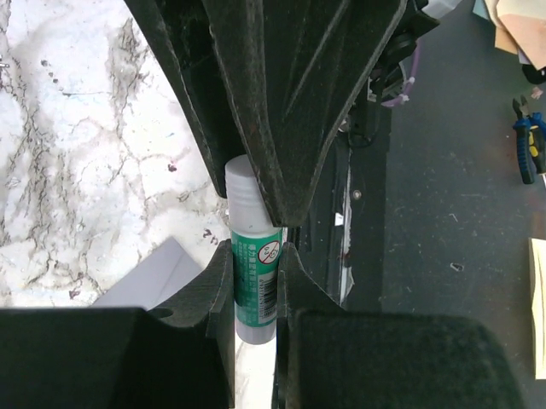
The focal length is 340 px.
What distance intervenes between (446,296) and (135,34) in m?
0.519

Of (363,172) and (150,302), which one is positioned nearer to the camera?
(150,302)

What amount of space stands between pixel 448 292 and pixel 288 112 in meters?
0.476

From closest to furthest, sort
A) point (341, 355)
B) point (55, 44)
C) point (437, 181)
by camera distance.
1. point (341, 355)
2. point (55, 44)
3. point (437, 181)

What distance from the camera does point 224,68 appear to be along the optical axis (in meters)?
0.079

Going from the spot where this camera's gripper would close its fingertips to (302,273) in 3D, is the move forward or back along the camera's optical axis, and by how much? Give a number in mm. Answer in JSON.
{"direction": "back", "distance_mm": 44}

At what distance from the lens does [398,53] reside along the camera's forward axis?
0.348 metres

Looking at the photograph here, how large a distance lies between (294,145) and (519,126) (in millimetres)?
638

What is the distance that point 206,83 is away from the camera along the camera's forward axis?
98 mm

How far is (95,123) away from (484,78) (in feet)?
1.962

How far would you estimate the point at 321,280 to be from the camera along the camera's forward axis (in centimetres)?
40.3

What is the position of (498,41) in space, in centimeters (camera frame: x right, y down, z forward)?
(38.3, -28.8, 56.9)

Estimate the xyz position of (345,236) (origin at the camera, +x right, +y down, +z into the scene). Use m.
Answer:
(0.088, 0.035, 0.424)

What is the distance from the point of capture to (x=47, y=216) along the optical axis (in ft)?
1.014

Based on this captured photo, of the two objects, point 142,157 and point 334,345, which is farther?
point 142,157

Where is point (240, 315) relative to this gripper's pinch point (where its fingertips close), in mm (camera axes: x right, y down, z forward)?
(-2, 9, -64)

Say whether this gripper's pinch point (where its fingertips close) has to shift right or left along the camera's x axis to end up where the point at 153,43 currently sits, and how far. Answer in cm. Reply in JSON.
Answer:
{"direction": "left", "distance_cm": 2.7}

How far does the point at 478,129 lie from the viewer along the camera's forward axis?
1.782ft

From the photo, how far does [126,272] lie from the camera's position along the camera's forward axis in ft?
1.074

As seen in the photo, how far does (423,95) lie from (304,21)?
488 millimetres

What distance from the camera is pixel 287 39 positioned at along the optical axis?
8.6 centimetres

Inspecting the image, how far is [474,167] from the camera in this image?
52.9 cm

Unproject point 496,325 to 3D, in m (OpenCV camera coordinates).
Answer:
(0.335, 0.179, 0.503)

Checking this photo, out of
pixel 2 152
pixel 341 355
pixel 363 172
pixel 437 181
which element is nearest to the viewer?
pixel 341 355

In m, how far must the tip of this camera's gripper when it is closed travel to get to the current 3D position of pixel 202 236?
0.223

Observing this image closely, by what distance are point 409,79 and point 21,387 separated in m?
0.555

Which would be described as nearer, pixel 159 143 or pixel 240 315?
pixel 240 315
